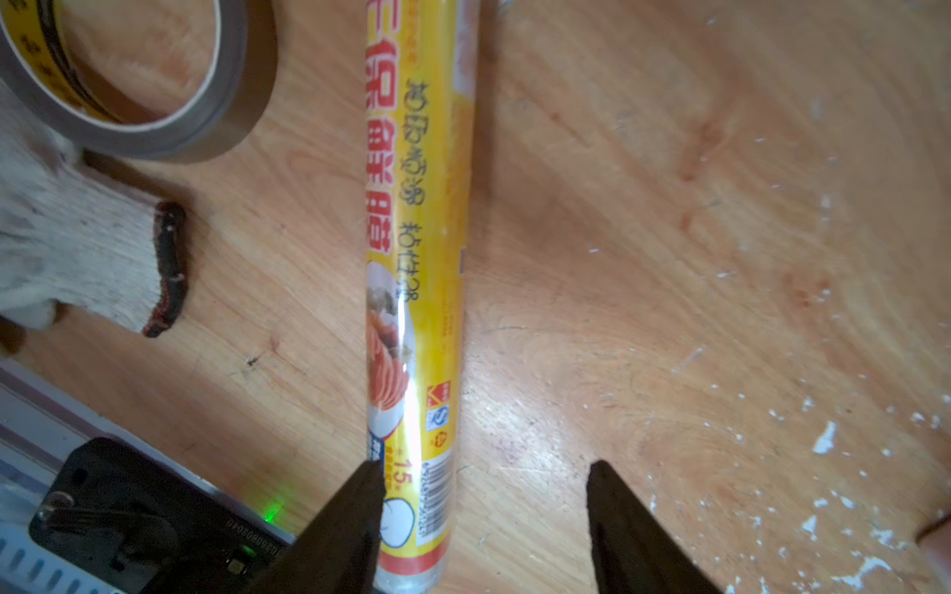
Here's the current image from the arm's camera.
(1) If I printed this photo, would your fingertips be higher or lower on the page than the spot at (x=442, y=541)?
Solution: The fingertips are higher in the photo.
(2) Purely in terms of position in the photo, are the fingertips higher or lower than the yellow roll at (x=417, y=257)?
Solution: The fingertips are lower in the photo.
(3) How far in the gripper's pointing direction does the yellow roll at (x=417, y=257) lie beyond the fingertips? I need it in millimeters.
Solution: Around 51 millimeters to go.
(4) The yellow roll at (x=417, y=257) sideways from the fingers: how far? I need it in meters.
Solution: Best guess: 0.023 meters left.
